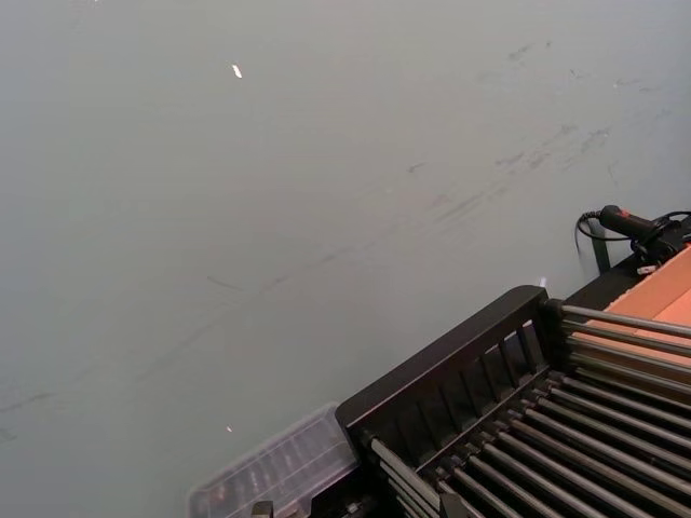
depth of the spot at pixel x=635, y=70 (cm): 56.3
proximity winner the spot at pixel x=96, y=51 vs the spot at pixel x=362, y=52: spot at pixel x=96, y=51
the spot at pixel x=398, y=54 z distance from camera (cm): 39.9
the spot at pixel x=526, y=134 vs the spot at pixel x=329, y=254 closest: spot at pixel x=329, y=254
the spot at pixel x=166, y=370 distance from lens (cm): 41.8
